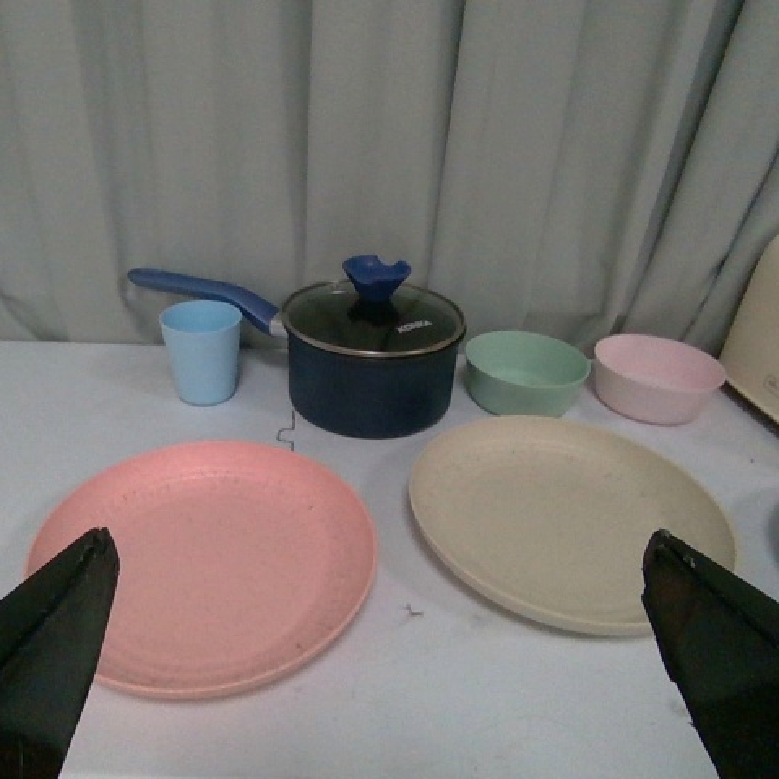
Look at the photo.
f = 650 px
### Please find the distance between the beige plate at (x=568, y=520) and the gripper's fingertips.
43.2cm.

### Please find the distance between the pink plate at (x=213, y=560) and the gripper's fingertips.
36.4cm.

